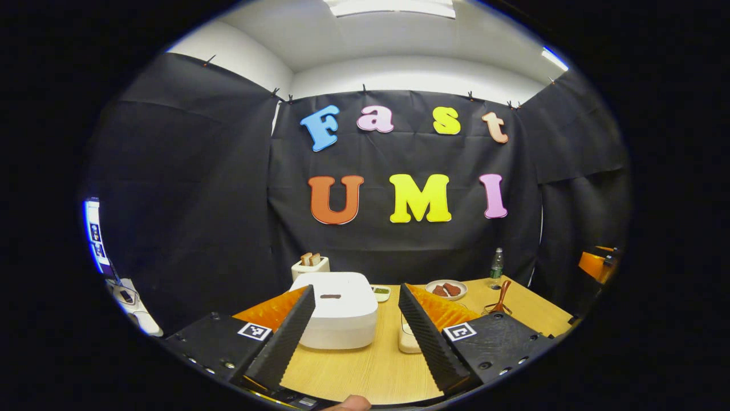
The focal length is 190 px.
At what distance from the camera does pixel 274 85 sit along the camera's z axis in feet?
4.33

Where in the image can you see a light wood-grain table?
(370, 365)

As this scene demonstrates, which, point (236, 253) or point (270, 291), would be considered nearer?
point (236, 253)

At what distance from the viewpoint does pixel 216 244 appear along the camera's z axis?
2.110ft

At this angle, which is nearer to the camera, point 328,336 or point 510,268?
point 328,336

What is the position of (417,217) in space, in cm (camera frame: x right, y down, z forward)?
(30.9, 6.0, 101.5)

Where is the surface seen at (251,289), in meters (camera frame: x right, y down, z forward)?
(-0.627, 0.514, 0.773)

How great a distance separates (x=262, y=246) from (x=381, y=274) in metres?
0.71

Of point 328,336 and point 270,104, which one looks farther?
point 270,104

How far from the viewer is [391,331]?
0.46 meters

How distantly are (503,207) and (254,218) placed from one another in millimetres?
1501

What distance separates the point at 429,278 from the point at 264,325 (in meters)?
1.09

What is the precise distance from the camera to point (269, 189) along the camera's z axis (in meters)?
1.03

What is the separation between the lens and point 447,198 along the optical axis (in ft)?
3.30

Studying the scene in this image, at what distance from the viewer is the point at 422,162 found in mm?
1027

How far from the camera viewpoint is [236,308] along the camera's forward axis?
0.65 m

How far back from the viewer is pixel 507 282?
456 millimetres

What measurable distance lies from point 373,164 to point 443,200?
1.583ft
